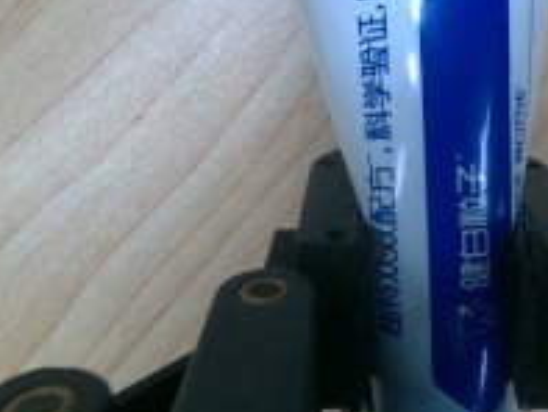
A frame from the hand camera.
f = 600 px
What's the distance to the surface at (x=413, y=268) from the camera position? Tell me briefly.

It's roughly 0.081 m from the lens.

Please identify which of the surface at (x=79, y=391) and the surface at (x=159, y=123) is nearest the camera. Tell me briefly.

That would be the surface at (x=79, y=391).

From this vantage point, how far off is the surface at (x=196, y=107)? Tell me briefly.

About 0.119 m from the camera.

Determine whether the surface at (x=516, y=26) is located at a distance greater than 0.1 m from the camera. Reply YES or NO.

NO.

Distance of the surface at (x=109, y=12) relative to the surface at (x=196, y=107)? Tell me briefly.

Straight line: 0.023 m.

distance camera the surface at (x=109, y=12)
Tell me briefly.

The depth is 0.117 m.

